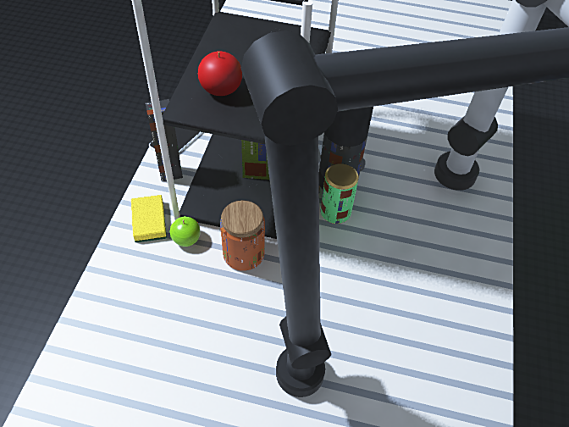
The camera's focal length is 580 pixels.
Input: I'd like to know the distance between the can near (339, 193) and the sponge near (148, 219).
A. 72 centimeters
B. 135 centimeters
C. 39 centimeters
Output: C
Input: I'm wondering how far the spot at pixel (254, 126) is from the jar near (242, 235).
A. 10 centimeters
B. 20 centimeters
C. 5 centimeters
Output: B
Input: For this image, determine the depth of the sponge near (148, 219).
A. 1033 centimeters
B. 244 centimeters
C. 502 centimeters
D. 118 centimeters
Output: D
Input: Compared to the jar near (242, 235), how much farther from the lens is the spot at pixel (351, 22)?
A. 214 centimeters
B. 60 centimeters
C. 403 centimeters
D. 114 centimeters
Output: B
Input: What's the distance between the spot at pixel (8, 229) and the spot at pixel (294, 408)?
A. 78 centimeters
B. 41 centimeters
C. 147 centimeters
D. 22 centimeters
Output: C
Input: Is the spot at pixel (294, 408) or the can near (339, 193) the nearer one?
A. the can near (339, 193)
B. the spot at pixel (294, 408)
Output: B
